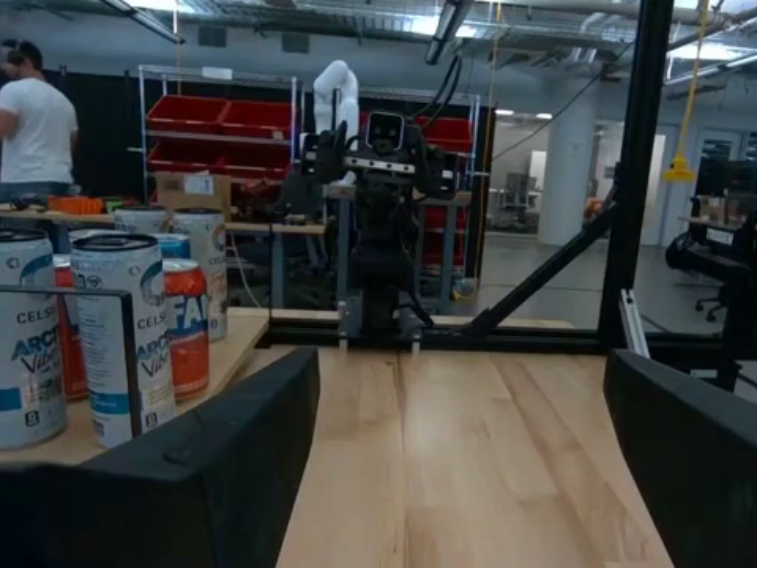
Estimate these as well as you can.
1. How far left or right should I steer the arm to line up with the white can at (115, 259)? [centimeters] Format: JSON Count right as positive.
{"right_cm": -22.1}
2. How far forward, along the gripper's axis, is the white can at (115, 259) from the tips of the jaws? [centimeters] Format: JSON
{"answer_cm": 22.9}
